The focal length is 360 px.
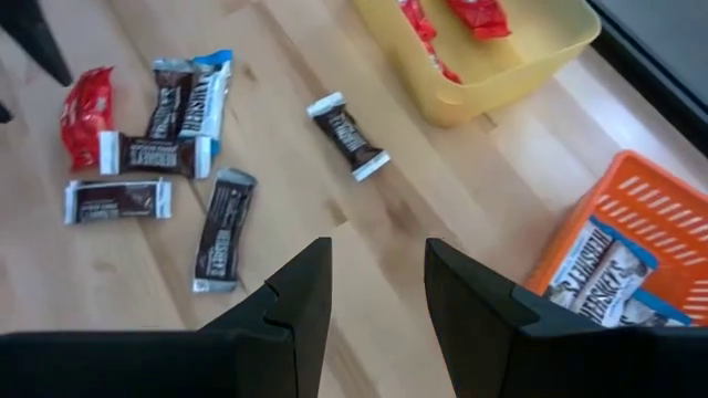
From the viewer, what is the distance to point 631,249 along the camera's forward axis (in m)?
0.248

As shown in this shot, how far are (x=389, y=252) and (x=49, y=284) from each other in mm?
234

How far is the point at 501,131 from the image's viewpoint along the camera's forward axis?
29.0cm

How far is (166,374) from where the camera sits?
0.034m

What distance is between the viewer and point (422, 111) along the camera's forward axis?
0.286 metres

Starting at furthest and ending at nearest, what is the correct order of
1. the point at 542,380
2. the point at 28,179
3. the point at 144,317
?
the point at 28,179
the point at 144,317
the point at 542,380

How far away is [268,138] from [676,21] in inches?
15.77

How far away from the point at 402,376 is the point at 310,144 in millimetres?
177

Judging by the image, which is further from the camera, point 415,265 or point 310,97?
point 310,97

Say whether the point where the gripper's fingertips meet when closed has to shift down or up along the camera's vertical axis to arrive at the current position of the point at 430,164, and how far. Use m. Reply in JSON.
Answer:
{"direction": "up", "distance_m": 0.044}

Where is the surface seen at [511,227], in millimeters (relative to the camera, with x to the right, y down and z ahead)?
(117, 22, 264)

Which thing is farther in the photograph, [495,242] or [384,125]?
[384,125]

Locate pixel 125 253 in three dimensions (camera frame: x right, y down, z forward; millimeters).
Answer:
(-159, 40, 251)

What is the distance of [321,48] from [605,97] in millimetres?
247

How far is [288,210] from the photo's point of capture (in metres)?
0.264

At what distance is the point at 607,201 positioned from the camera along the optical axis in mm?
252

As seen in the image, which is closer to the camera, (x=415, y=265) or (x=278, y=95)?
(x=415, y=265)

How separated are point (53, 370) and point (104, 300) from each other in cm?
25.5

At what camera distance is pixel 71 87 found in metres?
0.294

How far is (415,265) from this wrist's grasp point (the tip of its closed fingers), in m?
0.151

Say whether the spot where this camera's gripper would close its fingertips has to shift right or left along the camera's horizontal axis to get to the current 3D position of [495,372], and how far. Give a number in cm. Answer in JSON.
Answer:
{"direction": "right", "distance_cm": 1.6}

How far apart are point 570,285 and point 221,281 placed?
23.2cm

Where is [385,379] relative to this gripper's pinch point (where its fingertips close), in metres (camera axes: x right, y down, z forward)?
(0.011, 0.098, 0.119)

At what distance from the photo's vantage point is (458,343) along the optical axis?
0.269 feet

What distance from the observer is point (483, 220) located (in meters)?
0.265

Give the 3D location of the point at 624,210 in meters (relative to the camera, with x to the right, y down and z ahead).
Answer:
(0.190, 0.010, 0.249)

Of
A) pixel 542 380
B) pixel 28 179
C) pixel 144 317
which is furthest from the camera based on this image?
pixel 28 179
